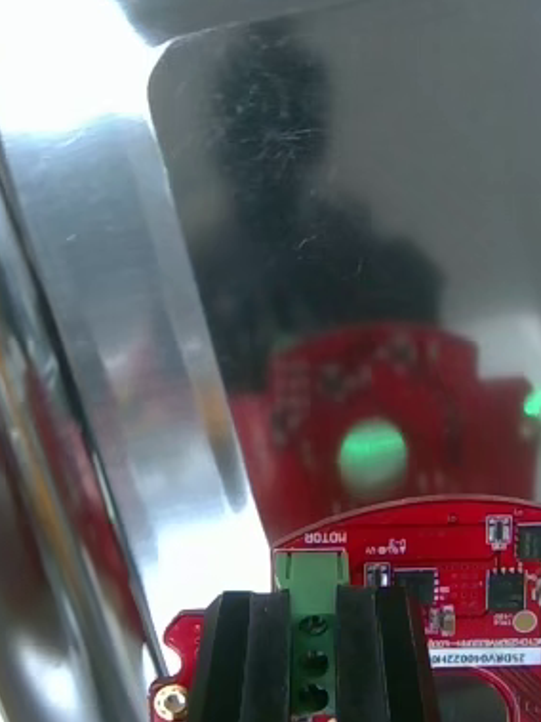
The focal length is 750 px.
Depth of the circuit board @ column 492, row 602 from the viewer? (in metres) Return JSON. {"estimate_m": 0.122}
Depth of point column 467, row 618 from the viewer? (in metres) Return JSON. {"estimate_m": 0.123}
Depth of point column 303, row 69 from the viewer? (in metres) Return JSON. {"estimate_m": 0.128}
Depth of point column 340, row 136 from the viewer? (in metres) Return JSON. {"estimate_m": 0.132}
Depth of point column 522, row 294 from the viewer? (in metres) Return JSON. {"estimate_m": 0.143}
